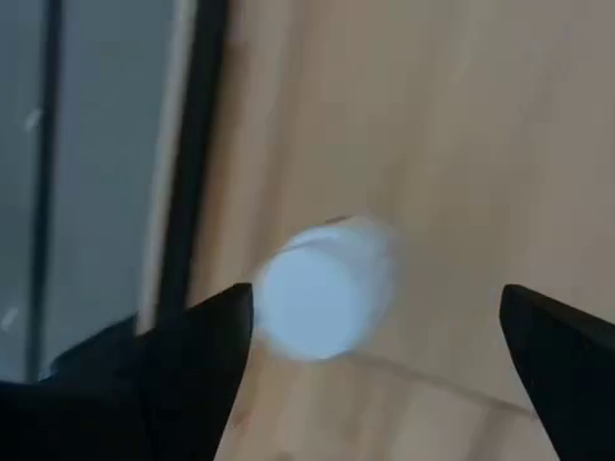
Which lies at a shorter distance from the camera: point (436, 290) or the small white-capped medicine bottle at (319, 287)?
The small white-capped medicine bottle at (319, 287).
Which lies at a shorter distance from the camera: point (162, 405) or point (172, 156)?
Point (162, 405).
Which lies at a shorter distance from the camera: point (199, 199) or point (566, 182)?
Point (566, 182).
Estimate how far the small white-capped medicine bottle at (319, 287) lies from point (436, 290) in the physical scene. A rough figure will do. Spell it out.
One hundred forty-six millimetres.
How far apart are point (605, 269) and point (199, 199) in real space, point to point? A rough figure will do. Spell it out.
Two hundred seventy-five millimetres.
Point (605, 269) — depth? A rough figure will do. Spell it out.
Two hundred thirty-eight millimetres.
